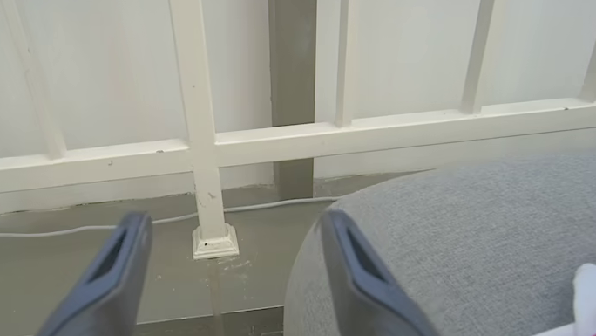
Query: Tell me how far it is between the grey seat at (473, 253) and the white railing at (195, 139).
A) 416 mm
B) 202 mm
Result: A)
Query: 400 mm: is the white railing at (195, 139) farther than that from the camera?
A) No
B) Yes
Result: B)
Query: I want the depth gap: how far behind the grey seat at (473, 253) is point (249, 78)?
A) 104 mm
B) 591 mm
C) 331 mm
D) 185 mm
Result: B)
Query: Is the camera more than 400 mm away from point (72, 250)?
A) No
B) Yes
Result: B)
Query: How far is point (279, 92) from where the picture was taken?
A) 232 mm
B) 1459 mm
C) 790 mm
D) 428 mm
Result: C)
